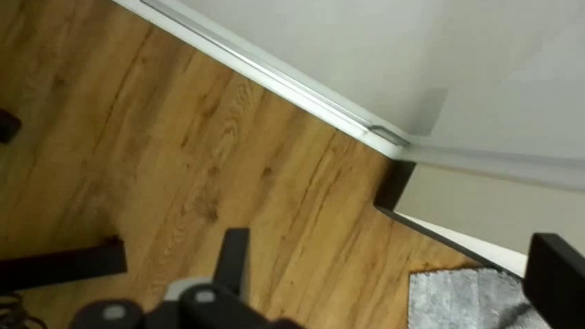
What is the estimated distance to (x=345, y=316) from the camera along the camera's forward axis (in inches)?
56.03

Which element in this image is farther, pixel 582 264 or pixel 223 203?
pixel 223 203

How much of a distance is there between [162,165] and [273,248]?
358mm

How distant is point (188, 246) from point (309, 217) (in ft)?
1.06

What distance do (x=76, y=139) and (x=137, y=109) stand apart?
0.15 meters

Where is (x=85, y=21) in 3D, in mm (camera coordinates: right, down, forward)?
(-458, -316, 1154)

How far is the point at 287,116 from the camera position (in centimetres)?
131.4

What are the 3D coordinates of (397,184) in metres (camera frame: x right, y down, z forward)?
(0.276, 0.054, 1.333)

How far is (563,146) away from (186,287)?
0.90 m

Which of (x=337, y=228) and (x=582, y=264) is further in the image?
(x=337, y=228)

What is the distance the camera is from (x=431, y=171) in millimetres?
1216

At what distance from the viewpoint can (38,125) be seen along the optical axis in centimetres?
113.6

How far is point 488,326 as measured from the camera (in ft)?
4.92

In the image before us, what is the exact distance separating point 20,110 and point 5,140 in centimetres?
8.0

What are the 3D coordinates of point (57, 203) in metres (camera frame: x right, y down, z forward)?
(-0.533, 0.090, 1.161)

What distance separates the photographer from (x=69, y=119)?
1.16 meters

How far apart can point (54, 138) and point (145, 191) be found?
0.23 metres

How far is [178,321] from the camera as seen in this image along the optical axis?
0.366 ft

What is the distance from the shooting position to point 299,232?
1355 millimetres

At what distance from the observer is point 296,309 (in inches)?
54.16
